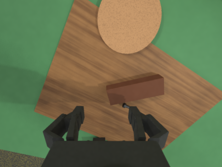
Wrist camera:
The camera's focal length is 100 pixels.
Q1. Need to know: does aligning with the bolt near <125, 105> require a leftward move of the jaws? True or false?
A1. False.

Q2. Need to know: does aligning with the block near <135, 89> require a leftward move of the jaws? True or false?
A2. False.

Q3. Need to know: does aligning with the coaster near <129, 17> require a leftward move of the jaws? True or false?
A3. False.

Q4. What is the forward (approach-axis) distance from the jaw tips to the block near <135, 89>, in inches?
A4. 0.7 inches.

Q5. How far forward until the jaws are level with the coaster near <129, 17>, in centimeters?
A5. 2.9 centimeters.

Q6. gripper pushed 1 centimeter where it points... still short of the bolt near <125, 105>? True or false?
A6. True.

